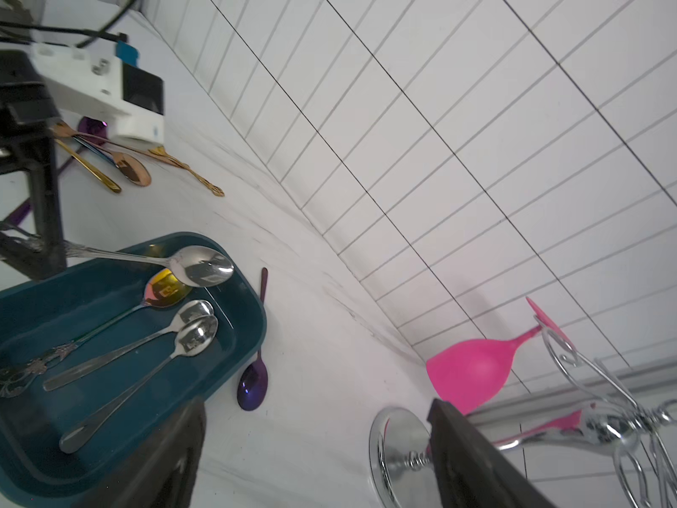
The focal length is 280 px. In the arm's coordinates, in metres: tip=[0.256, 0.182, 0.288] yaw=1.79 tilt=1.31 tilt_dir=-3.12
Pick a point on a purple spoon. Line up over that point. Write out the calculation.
Purple spoon: pixel (253, 386)
Spot straight below the gripper: (135, 502)
Gap right in the picture ≈ 0.087 m
Gap up in the picture ≈ 0.111 m
Picture right, in the arm's axes = (cos(yaw), sin(yaw)) = (cos(1.79), sin(1.79)) = (-0.217, 0.976)
Picture up, in the arm's axes = (-sin(yaw), cos(yaw)) = (-0.976, -0.217)
Move = gap right × picture right + gap up × picture up = 0.087 × (-0.217, 0.976) + 0.111 × (-0.976, -0.217) = (-0.127, 0.061) m
Goal = tip + move = (0.256, 0.182) + (-0.127, 0.061) = (0.129, 0.243) m
Length of the move = √((-0.127)² + 0.061²) = 0.141 m
Already lined up (within 0.02 m)? 0.141 ≥ 0.02, so no
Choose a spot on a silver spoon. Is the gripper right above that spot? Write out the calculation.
Silver spoon: pixel (203, 266)
Spot straight below the gripper: (135, 502)
Gap right in the picture ≈ -0.027 m (as if seen from straight overhead; perspective puts the point's pixel right of the landing spot)
Gap up in the picture ≈ 0.176 m
Picture right, in the arm's axes = (cos(yaw), sin(yaw)) = (cos(1.79), sin(1.79)) = (-0.217, 0.976)
Picture up, in the arm's axes = (-sin(yaw), cos(yaw)) = (-0.976, -0.217)
Move = gap right × picture right + gap up × picture up = -0.027 × (-0.217, 0.976) + 0.176 × (-0.976, -0.217) = (-0.166, -0.065) m
Goal = tip + move = (0.256, 0.182) + (-0.166, -0.065) = (0.090, 0.117) m
Length of the move = √((-0.166)² + (-0.065)²) = 0.178 m
Lined up (within 0.02 m)? 0.178 ≥ 0.02, so no
